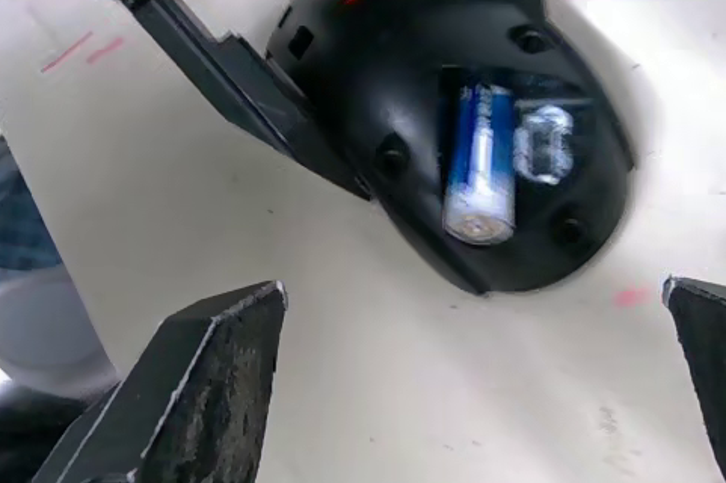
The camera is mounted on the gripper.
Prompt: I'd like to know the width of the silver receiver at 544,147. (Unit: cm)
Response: Roughly 1.2 cm

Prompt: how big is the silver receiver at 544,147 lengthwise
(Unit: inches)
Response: Roughly 0.7 in

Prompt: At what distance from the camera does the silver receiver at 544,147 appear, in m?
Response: Roughly 0.135 m

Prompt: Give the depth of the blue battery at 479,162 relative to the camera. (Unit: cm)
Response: Roughly 13.3 cm

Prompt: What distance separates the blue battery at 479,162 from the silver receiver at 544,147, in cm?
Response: Roughly 1.6 cm

